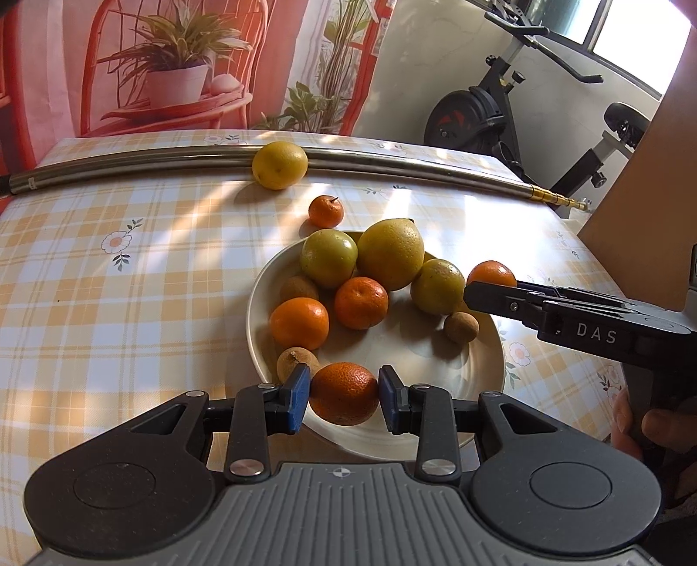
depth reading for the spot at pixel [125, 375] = 17.7 cm
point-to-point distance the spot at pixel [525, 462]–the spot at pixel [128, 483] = 8.4 cm
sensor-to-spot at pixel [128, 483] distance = 4.7 cm
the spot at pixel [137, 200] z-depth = 28.6 cm
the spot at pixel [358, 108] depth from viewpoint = 100.4 cm
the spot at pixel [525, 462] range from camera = 5.6 cm
